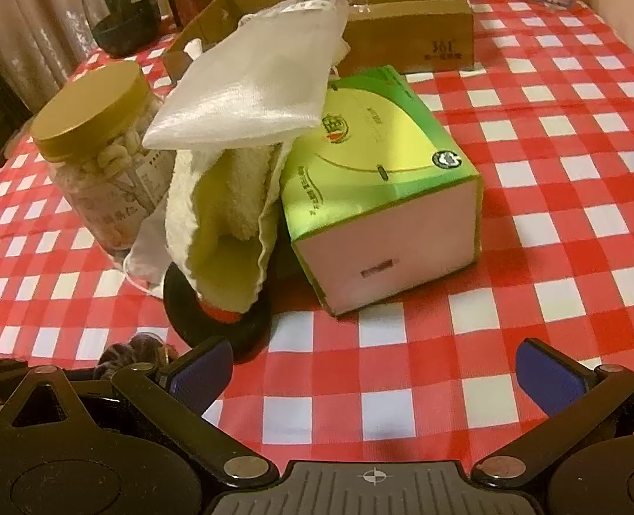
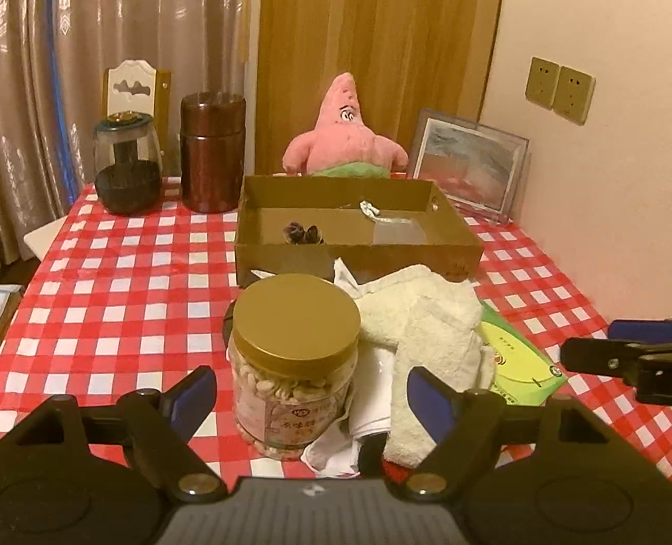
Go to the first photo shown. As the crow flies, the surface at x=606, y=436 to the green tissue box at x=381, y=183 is 15.6 cm.
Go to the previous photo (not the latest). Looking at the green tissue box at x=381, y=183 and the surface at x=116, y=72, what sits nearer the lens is the green tissue box at x=381, y=183.
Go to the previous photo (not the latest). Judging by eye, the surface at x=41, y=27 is 149.7 cm from the camera.
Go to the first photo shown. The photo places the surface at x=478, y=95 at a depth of 36.3 cm.
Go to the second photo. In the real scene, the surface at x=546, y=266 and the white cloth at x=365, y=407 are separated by 47.3 cm, point to point.
